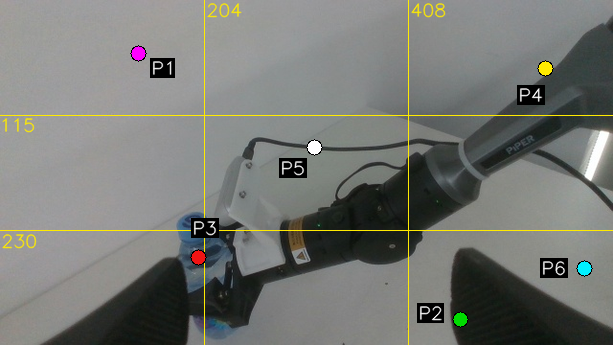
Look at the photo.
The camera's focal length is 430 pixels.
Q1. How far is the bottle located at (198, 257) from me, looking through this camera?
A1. roughly 43.7 cm

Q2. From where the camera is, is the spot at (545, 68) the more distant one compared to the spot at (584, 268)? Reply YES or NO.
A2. YES

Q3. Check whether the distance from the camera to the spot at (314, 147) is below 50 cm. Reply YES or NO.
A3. NO

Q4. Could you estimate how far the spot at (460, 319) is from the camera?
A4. roughly 11.2 cm

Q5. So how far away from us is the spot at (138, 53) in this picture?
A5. roughly 56.0 cm

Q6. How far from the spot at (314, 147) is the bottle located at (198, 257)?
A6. roughly 41.6 cm

